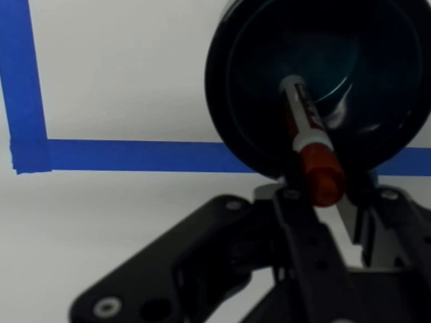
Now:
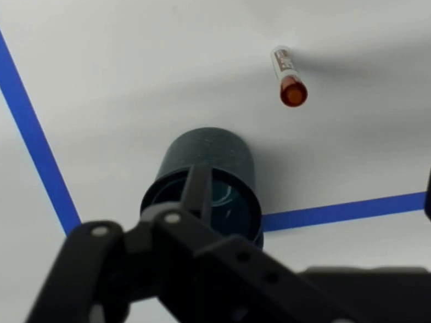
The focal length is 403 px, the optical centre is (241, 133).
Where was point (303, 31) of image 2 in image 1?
out of view
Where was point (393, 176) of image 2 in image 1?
out of view
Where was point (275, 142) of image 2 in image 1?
hidden
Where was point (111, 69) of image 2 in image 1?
out of view
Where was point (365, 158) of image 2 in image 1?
out of view
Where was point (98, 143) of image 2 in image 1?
out of view
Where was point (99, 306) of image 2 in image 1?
on the gripper
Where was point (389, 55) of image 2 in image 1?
out of view
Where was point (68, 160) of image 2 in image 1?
out of view
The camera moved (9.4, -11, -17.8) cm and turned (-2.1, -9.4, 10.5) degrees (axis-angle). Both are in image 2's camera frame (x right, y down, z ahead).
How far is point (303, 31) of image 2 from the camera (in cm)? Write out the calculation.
In image 1: out of view, so can't triangulate
Depth ≈ 36.4 cm
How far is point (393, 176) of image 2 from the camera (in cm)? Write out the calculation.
In image 1: out of view, so can't triangulate
Depth ≈ 43.0 cm
